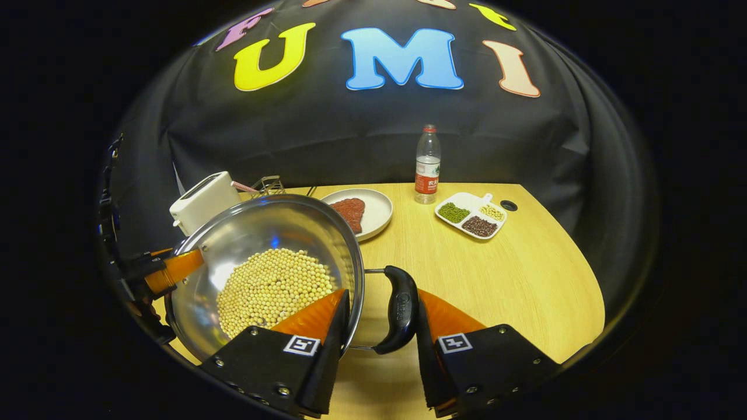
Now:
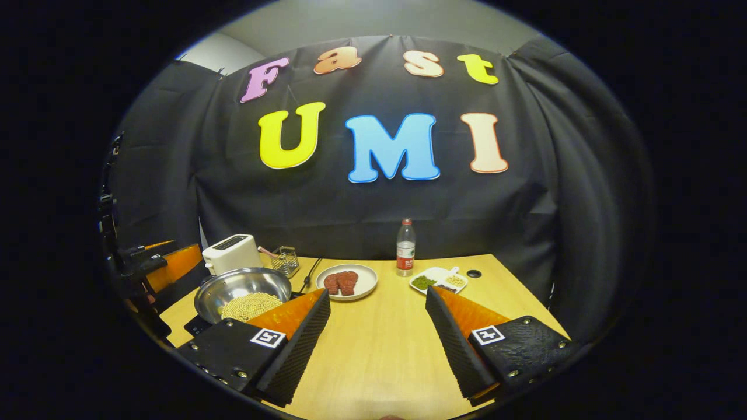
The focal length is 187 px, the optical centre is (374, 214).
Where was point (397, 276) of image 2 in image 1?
[416, 203]
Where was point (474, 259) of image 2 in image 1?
[505, 187]
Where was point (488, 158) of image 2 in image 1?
[518, 82]
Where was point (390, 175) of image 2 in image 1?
[401, 81]
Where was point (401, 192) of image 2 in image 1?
[416, 100]
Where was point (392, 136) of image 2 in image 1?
[402, 45]
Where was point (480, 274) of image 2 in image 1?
[514, 207]
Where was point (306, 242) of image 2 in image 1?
[294, 167]
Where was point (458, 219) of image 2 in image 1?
[487, 139]
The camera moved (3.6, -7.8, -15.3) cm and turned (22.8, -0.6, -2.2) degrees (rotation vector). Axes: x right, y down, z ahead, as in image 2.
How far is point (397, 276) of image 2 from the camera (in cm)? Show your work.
Match in image 1: (416, 203)
Lens distortion: too large to triangulate
Depth ~ 62.4 cm
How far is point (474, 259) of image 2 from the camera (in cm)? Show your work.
Match in image 1: (505, 187)
Lens distortion: too large to triangulate
Depth ~ 66.9 cm
